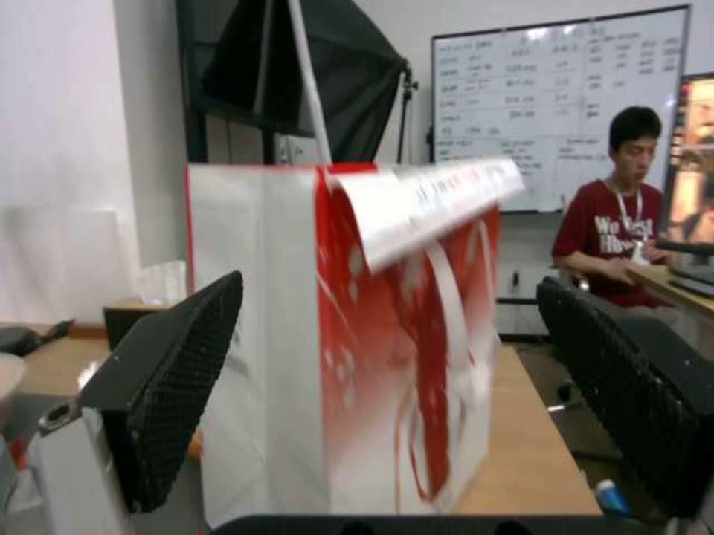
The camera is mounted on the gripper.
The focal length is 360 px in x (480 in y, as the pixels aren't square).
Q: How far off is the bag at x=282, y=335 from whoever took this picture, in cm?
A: It's 25.2 centimetres away.
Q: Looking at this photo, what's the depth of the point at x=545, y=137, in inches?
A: Close to 88.2 inches.
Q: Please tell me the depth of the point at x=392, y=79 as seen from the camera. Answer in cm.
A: Maybe 130.9 centimetres.
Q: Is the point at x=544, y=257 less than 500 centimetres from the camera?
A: yes
